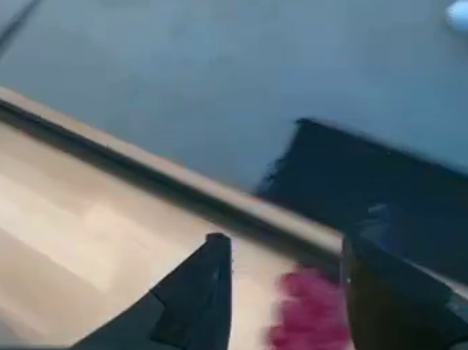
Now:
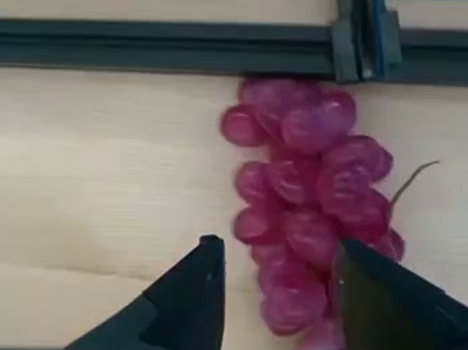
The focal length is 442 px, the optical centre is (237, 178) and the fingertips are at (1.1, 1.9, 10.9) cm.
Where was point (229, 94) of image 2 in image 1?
[288, 268]
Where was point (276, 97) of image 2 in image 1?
[310, 276]
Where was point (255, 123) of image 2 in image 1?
[296, 285]
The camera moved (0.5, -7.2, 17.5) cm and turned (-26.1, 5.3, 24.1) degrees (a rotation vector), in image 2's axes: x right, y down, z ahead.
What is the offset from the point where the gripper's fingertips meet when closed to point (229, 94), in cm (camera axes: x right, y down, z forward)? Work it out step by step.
In image 1: (288, 268)
Lens distortion: small
With the camera's turn undone = (288, 268) rotated by (26.1, -5.3, -24.1) degrees = (238, 48)
Shift in y = 48 − 94 = -46 px
Pixels from centre = 48 − 178 = -130 px
Depth = (focal length × move down − pixels from centre × move ahead) / shift = (442 × (-7.2) − (-130) × 17.5) / (-46) = (-3182.4 − (-2275)) / (-46) = -907.4 / (-46) = 19.7 cm
Right of the camera = (x − centre x) × depth / focal length = (229 − 237) × 19.7 / 442 = -0.4 cm
Down from the camera = (y − centre y) × depth / focal length = (94 − 178) × 19.7 / 442 = -3.7 cm
Offset = (right, down, depth) − fingertips = (-0.4, -3.7, 19.7) − (1.1, 1.9, 10.9) = (-1.5, -5.6, 8.8) cm
Would the fingertips close on that exact spot? no
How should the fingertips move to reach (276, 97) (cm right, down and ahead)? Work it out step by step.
In image 1: (310, 276)
Lens distortion: small
With the camera's turn undone = (310, 276) rotated by (26.1, -5.3, -24.1) degrees = (261, 47)
Shift in y = 47 − 97 = -50 px
Pixels from centre = 47 − 178 = -131 px
Depth = (focal length × move down − pixels from centre × move ahead) / shift = (442 × (-7.2) − (-131) × 17.5) / (-50) = (-3182.4 − (-2292.5)) / (-50) = -889.9 / (-50) = 17.8 cm
Right of the camera = (x − centre x) × depth / focal length = (276 − 237) × 17.8 / 442 = 1.6 cm
Down from the camera = (y − centre y) × depth / focal length = (97 − 178) × 17.8 / 442 = -3.3 cm
Offset = (right, down, depth) − fingertips = (1.6, -3.3, 17.8) − (1.1, 1.9, 10.9) = (0.5, -5.2, 6.9) cm
Would the fingertips close on that exact spot? no
